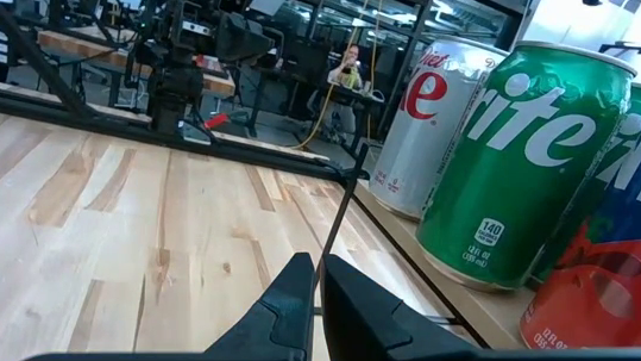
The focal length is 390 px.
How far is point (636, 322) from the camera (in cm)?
12.9
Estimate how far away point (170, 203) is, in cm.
47.2
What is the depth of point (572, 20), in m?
3.917
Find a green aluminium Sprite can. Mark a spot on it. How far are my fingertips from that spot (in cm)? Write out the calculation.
Where the fingertips would meet: pixel (325, 274), depth: about 10.9 cm
Green aluminium Sprite can: pixel (550, 105), depth: about 17.6 cm
Forward = object depth - fingertip depth = 17.6 - 10.9 = 6.7 cm
Right of the fingertips: about 11.0 cm
Down from the fingertips: about -6.5 cm
Distance = sqrt(forward^2 + right^2 + down^2) = sqrt(6.7^2 + 11.0^2 + (-6.5)^2) = 14.4 cm
